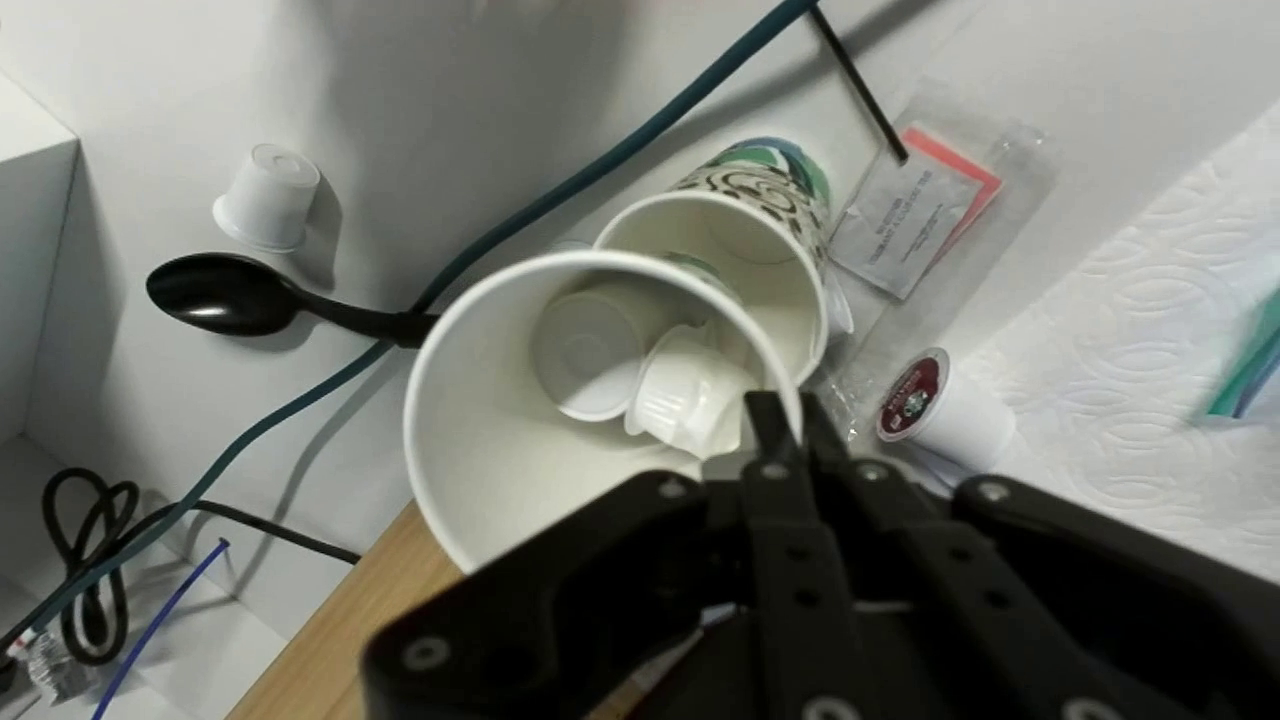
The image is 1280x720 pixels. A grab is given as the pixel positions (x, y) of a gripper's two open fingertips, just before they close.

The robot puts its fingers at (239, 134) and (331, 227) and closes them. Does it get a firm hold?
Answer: Yes

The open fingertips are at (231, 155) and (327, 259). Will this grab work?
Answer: Yes

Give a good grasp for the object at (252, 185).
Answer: [[233, 143], [336, 246]]

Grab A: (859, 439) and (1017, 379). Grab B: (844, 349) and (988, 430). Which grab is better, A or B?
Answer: A

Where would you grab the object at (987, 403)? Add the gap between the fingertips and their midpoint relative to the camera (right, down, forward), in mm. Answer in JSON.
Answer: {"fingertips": [[928, 472], [948, 319]], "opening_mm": 89, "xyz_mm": [140, 19, 349]}

